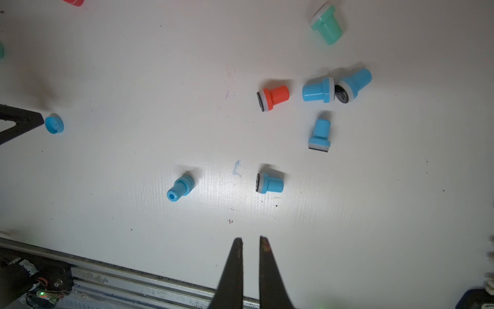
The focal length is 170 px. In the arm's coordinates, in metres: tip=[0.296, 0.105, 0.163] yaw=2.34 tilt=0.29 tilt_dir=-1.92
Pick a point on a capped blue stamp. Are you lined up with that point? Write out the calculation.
Capped blue stamp: pixel (180, 188)
Spot straight below the gripper: (265, 167)
Gap right in the picture ≈ -0.119 m
Gap up in the picture ≈ -0.030 m
Picture right, in the arm's axes = (cos(yaw), sin(yaw)) = (cos(2.34), sin(2.34)) = (-0.696, 0.718)
Picture up, in the arm's axes = (-sin(yaw), cos(yaw)) = (-0.718, -0.696)
Move = gap right * picture right + gap up * picture up = -0.119 * (-0.696, 0.718) + (-0.030) * (-0.718, -0.696) = (0.104, -0.065) m
New position = tip + move = (0.296, 0.105) + (0.104, -0.065) = (0.400, 0.040) m
Distance to move = sqrt(0.104^2 + (-0.065)^2) = 0.123 m
Lined up (within 0.02 m)? 0.123 >= 0.02, so no
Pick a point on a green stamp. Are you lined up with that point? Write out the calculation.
Green stamp: pixel (326, 25)
Spot straight below the gripper: (265, 167)
Gap right in the picture ≈ 0.061 m
Gap up in the picture ≈ 0.155 m
Picture right, in the arm's axes = (cos(yaw), sin(yaw)) = (cos(2.34), sin(2.34)) = (-0.696, 0.718)
Picture up, in the arm's axes = (-sin(yaw), cos(yaw)) = (-0.718, -0.696)
Move = gap right * picture right + gap up * picture up = 0.061 * (-0.696, 0.718) + 0.155 * (-0.718, -0.696) = (-0.154, -0.064) m
New position = tip + move = (0.296, 0.105) + (-0.154, -0.064) = (0.142, 0.041) m
Distance to move = sqrt((-0.154)^2 + (-0.064)^2) = 0.167 m
Lined up (within 0.02 m)? 0.167 >= 0.02, so no
